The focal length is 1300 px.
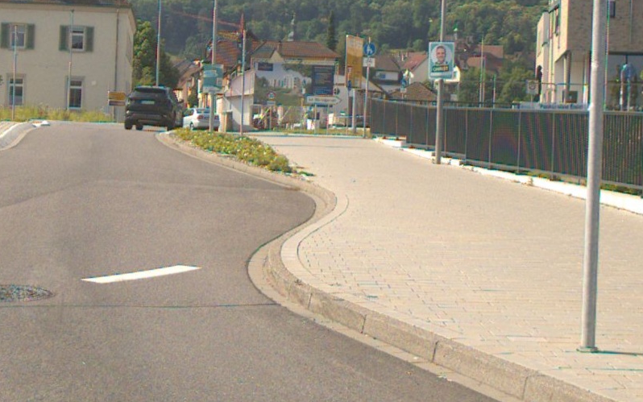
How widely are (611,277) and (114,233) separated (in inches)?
216

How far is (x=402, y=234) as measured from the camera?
13820 millimetres

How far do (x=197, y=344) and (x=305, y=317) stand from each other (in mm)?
1385

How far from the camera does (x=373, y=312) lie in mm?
8880

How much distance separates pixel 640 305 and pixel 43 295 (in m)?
4.32

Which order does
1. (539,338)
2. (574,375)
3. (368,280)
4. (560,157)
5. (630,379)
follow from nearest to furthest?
(630,379) < (574,375) < (539,338) < (368,280) < (560,157)

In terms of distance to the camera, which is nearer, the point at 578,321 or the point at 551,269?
the point at 578,321

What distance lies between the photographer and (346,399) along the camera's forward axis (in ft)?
22.1

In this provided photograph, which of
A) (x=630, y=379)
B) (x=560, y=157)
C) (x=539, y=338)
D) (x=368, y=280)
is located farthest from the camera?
(x=560, y=157)

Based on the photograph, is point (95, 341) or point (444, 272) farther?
point (444, 272)

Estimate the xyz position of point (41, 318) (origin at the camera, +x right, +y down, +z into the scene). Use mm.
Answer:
(-1849, 748, 8549)

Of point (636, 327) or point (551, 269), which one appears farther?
point (551, 269)

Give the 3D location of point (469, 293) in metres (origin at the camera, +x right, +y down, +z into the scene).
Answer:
(1.08, 0.65, 9.83)

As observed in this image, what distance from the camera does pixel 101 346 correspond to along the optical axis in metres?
7.73

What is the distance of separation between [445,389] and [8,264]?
522cm

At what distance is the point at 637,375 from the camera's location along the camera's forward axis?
704cm

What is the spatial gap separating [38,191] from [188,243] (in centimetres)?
510

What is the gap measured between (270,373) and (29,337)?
5.35 feet

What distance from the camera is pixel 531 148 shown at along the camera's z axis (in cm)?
2450

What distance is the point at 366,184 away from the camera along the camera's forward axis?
21.5m

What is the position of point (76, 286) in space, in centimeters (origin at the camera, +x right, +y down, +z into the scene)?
(-193, 65, 1023)

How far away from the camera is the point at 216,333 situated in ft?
27.7

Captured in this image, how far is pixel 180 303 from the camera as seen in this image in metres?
9.73
